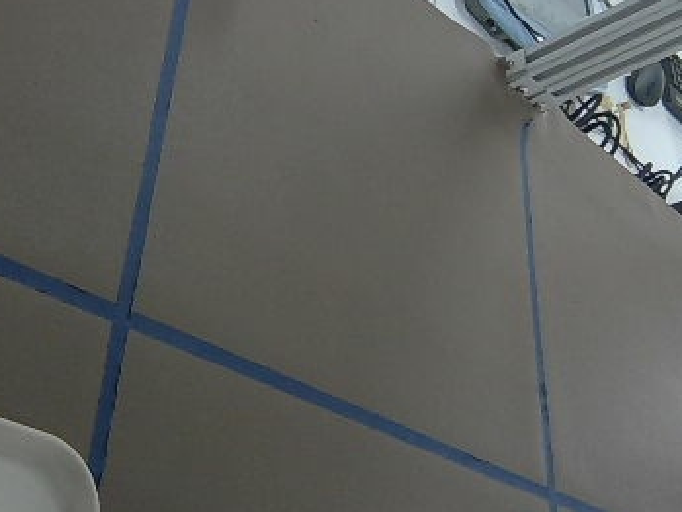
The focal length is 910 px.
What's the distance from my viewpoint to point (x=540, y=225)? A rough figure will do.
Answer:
0.84 m
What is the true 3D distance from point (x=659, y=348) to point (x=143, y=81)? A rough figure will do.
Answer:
0.64 m
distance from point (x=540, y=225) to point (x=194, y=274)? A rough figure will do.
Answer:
0.42 m
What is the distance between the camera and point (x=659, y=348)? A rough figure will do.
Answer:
0.95 m
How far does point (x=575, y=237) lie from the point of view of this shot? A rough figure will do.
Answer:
0.88 m
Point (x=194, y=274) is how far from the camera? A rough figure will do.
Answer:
0.51 m
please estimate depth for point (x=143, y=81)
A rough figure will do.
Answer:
0.52 m
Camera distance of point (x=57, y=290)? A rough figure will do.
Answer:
0.44 m
